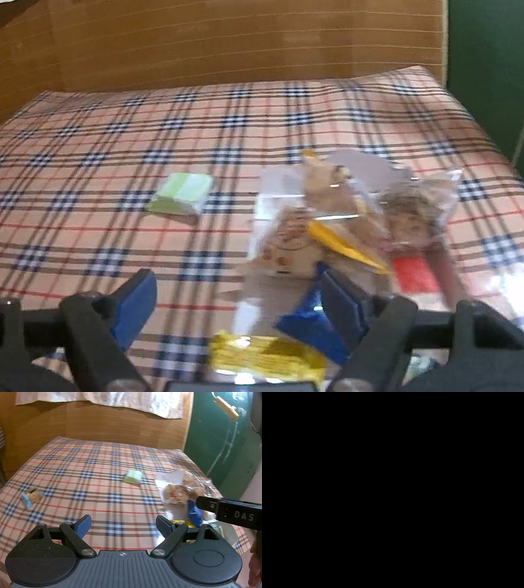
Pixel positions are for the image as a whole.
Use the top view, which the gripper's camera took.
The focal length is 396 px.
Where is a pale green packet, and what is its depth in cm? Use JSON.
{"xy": [183, 191], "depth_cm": 42.1}
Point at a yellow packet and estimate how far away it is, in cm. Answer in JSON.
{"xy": [264, 356], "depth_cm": 24.4}
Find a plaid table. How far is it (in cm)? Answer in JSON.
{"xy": [88, 238], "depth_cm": 40.0}
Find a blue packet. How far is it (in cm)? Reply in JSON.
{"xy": [310, 323], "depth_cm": 23.8}
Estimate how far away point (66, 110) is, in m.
0.747
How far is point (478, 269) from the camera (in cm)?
31.1
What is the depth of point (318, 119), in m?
0.569
